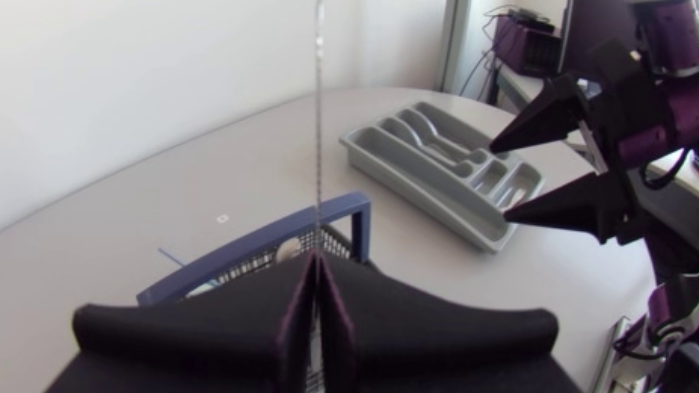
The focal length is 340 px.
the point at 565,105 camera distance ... 24 cm
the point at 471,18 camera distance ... 138 cm
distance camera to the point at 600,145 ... 20 cm
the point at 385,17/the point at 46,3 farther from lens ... the point at 385,17
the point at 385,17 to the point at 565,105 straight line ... 90 cm
